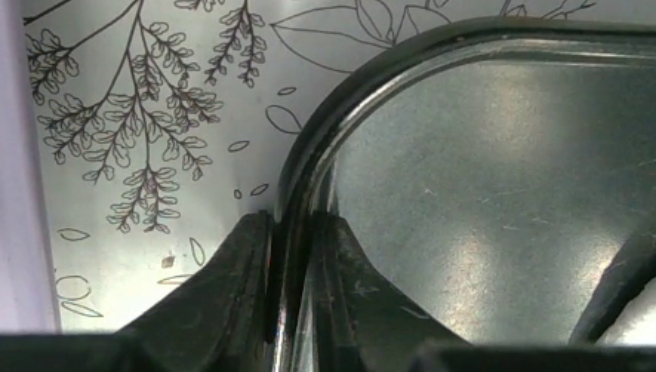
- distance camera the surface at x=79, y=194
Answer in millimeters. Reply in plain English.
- The z-distance from the camera to the surface at x=79, y=194 is 136 mm.
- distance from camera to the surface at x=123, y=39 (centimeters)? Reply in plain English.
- Seen from the camera, the surface at x=123, y=39 lies at a depth of 11.8 cm.
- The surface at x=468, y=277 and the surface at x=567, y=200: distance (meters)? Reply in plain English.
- The distance of the surface at x=468, y=277 from the surface at x=567, y=200 is about 0.032 m.
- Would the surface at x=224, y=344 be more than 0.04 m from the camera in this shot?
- Yes
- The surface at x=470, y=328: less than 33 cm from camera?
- Yes
